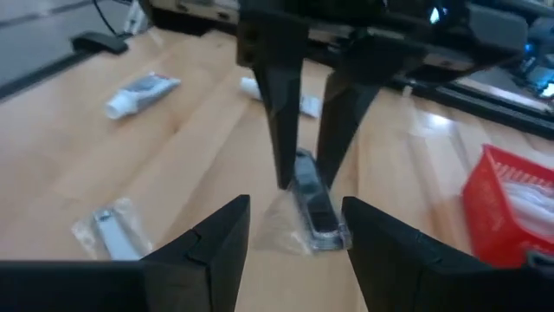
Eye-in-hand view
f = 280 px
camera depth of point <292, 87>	0.127 metres
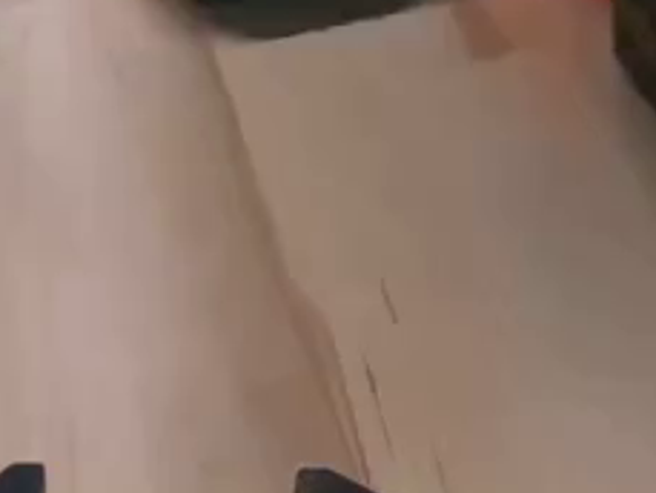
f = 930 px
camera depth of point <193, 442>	0.219 metres
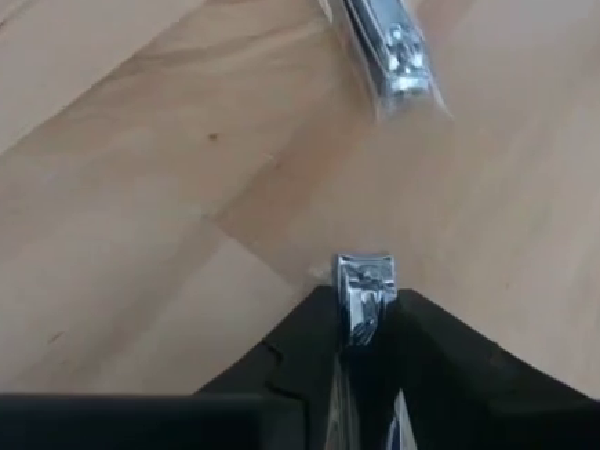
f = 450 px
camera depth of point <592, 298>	0.121 metres
